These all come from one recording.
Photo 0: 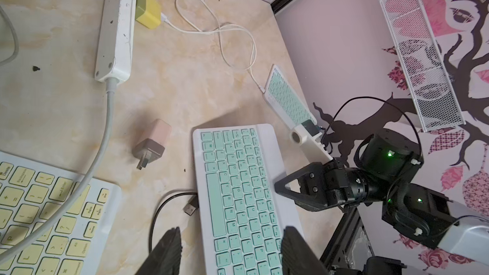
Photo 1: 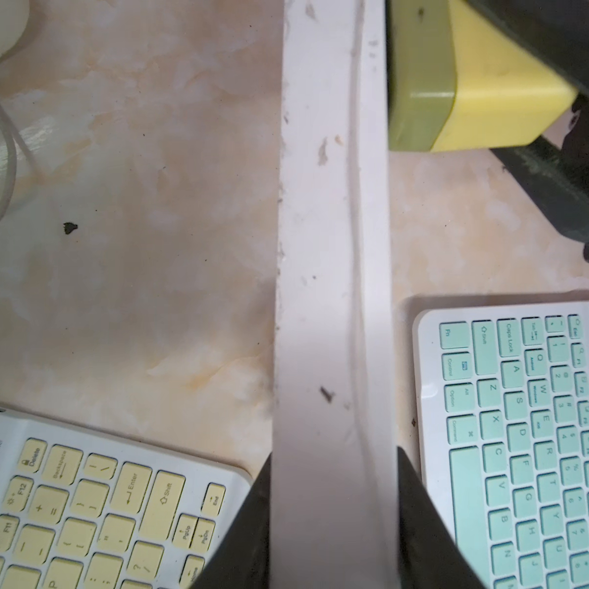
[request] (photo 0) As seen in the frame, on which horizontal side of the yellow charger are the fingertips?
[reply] right
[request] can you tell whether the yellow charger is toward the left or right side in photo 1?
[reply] right
